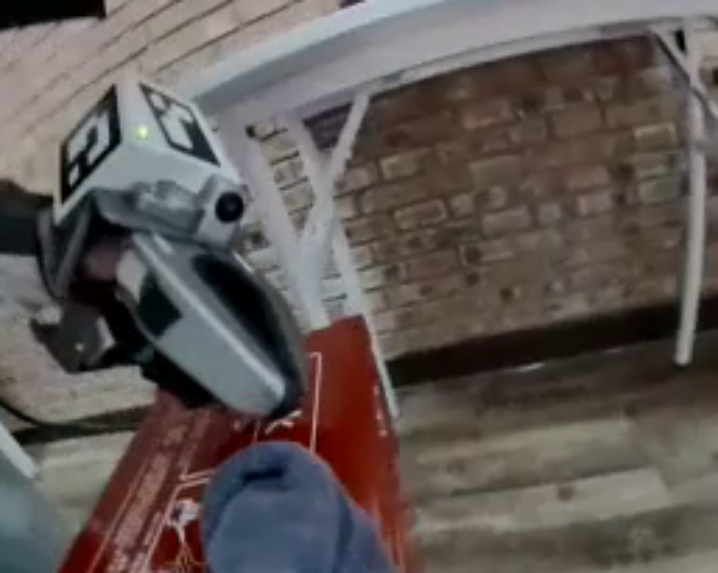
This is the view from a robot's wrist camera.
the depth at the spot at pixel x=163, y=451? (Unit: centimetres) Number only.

25.0

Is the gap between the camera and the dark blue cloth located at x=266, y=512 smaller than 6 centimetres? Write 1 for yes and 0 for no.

0

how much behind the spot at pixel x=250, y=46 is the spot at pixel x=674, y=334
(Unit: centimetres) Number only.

16.8

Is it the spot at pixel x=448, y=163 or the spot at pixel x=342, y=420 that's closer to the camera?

spot at pixel x=342, y=420

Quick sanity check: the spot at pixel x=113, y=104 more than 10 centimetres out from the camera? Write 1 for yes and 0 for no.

1

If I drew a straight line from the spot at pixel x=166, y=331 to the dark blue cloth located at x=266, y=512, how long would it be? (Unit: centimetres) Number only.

11.2

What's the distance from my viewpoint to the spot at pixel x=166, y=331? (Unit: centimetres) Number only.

17.4

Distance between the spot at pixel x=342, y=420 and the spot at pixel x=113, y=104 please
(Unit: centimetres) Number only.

20.9

